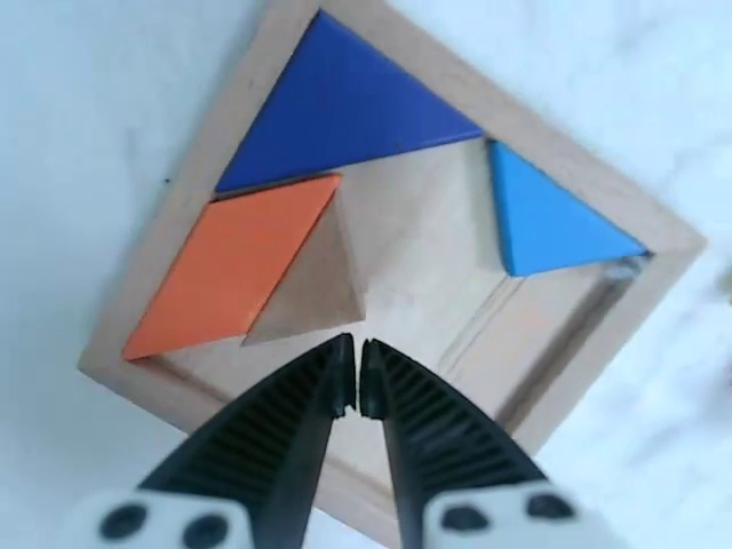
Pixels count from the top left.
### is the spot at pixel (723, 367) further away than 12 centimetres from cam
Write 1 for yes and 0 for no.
1

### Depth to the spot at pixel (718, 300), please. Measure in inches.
5.9 inches.

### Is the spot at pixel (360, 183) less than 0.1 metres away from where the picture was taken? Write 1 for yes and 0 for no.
0

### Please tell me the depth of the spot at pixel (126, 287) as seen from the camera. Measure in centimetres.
It's roughly 14.2 centimetres from the lens.

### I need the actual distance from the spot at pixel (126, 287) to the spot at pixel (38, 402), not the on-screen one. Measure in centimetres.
5.1 centimetres or so.

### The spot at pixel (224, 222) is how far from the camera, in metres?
0.136 metres.

